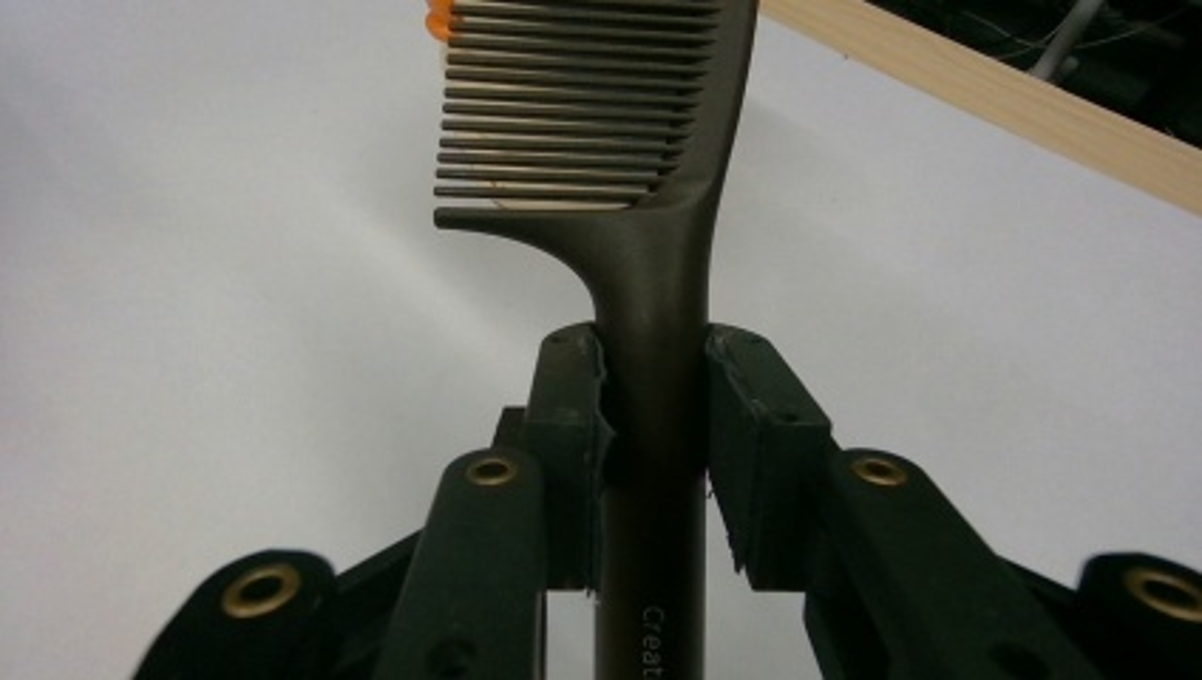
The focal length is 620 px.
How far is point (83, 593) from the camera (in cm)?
17.2
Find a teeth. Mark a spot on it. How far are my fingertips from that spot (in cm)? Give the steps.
Where the fingertips would meet: pixel (648, 375), depth ≈ 11.2 cm
Teeth: pixel (574, 72), depth ≈ 10.3 cm
Forward = object depth - fingertip depth = 10.3 - 11.2 = -0.9 cm
Right of the fingertips ≈ -1.3 cm
Down from the fingertips ≈ -5.1 cm
Distance = √(forward² + right² + down²) = √((-0.9)² + (-1.3)² + (-5.1)²) = 5.3 cm
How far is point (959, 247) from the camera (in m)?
0.250
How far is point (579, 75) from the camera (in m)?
0.103
